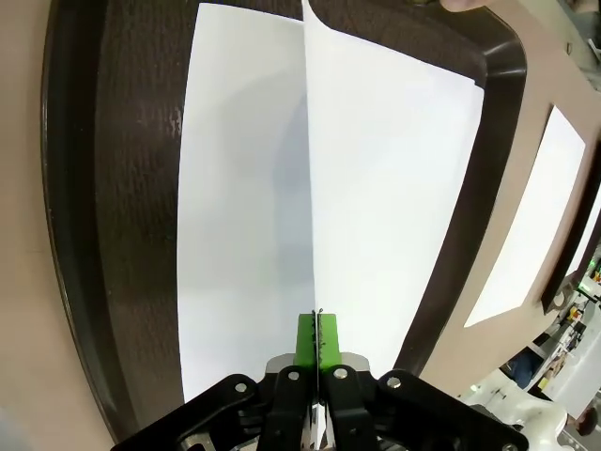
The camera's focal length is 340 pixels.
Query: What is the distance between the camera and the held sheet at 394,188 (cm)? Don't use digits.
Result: Twenty-two centimetres.
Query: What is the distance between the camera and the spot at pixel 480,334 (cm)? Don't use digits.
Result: Forty-four centimetres.
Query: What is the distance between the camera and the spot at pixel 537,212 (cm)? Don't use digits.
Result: Thirty-seven centimetres.
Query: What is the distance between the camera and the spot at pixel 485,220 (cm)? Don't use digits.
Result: Twenty-five centimetres.
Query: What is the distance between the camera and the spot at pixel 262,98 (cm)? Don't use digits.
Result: Fifteen centimetres.
